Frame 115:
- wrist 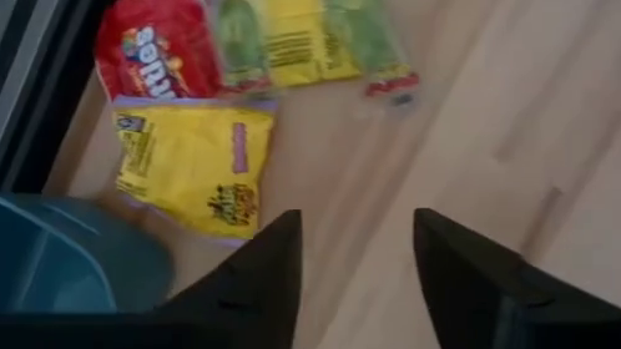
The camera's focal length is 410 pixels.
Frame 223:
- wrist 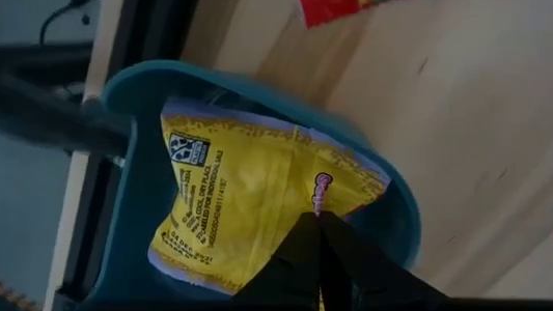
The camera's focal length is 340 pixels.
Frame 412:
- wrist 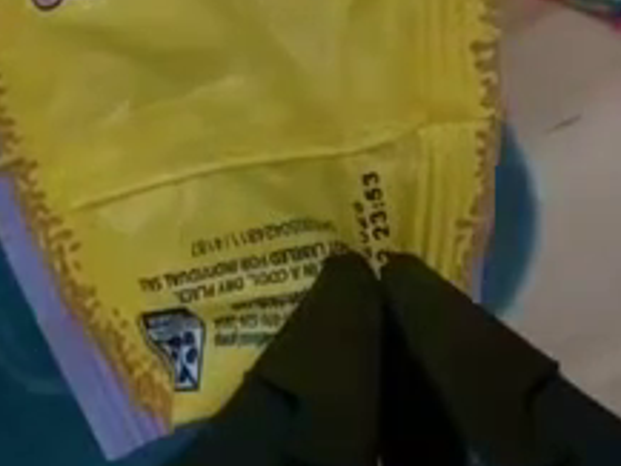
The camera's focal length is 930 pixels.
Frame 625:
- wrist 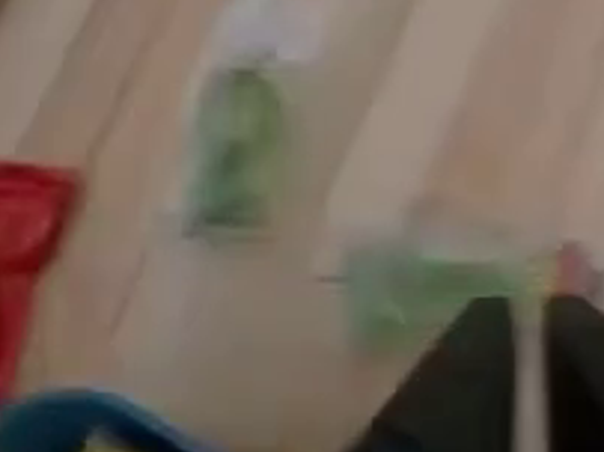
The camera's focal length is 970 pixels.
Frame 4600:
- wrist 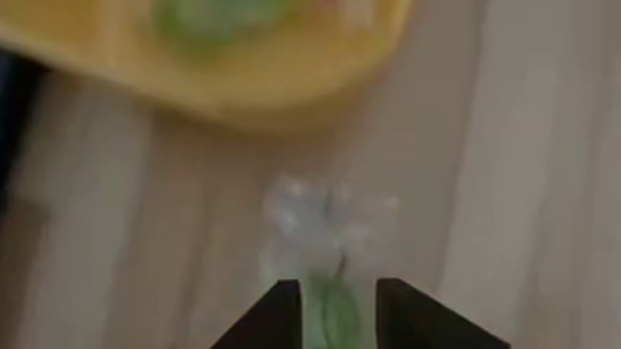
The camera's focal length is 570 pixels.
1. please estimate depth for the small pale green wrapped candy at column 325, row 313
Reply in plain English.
It's 6.0 inches away.
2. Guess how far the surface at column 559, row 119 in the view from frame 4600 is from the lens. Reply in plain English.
About 6.5 inches.
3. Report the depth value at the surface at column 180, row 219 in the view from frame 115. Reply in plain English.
The depth is 8.0 inches.
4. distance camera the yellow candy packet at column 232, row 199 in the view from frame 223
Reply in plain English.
Roughly 4.0 inches.
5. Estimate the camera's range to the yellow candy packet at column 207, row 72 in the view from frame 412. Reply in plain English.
It's about 4.2 inches away.
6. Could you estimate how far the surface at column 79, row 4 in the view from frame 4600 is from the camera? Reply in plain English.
Maybe 6.4 inches.
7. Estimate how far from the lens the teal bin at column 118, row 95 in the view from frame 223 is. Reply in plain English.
The teal bin at column 118, row 95 in the view from frame 223 sits about 4.0 inches away.
